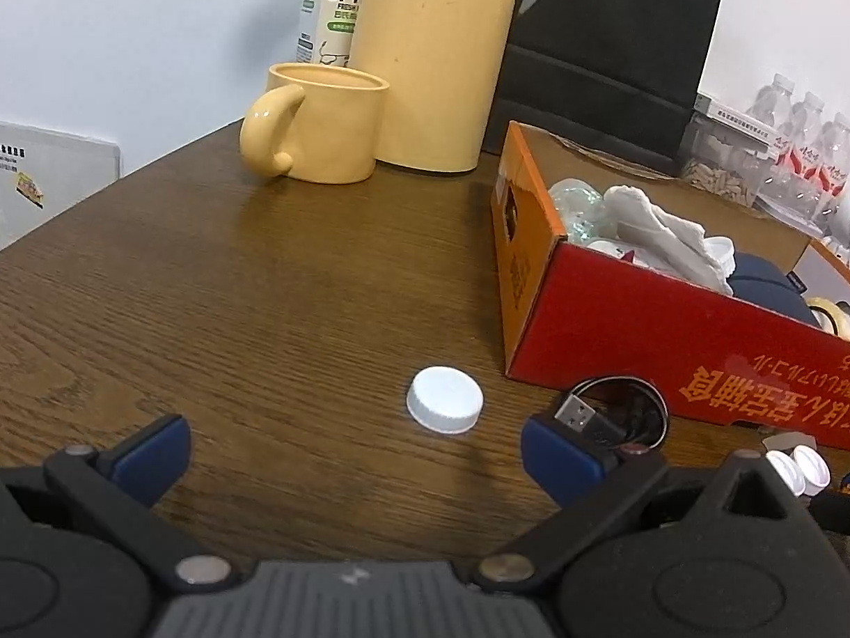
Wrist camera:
[request] Set the gripper width for the white lid at x=445, y=399: how wide is it? (Unit: millimetres)
[reply] approx. 29 mm
[request] Does the yellow mug or the red cardboard box sit farther from the camera?
[reply] the yellow mug
[request] What depth would a depth sensor at the camera report for the white lid at x=445, y=399? (Unit: millimetres)
[reply] approx. 197 mm
[request] How far from the white lid at x=445, y=399 is the yellow mug at x=313, y=122? (Unit: millimetres)
[reply] approx. 241 mm
